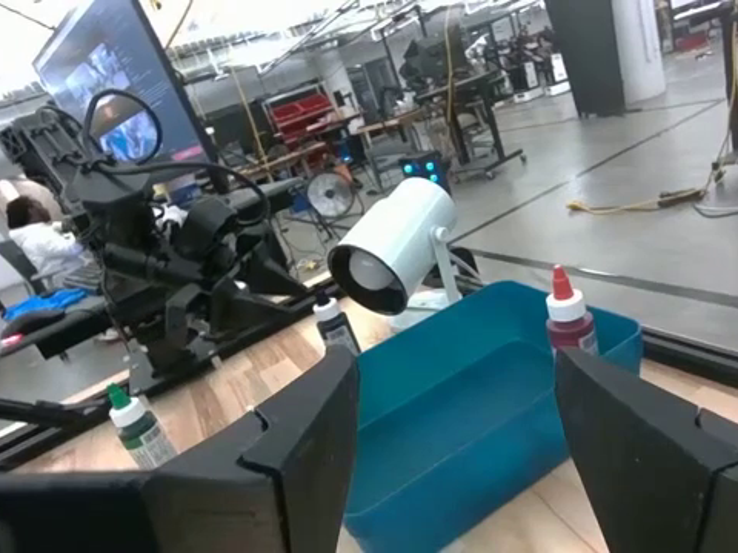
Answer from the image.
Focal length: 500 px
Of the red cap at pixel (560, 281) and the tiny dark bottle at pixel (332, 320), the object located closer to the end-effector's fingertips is the red cap.
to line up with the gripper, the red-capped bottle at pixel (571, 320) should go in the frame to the left.
